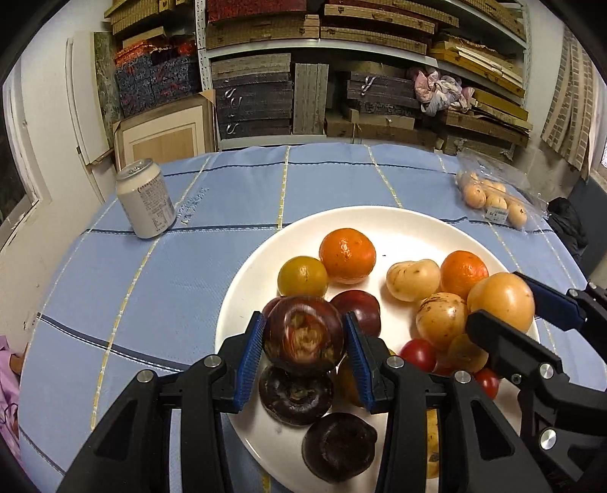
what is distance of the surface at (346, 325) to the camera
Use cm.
11.1 cm
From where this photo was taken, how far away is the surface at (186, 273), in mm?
213 mm
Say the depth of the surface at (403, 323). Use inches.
6.6 in
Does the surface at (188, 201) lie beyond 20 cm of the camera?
yes
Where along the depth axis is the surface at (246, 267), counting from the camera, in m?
0.170 m
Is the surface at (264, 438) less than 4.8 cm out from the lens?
no
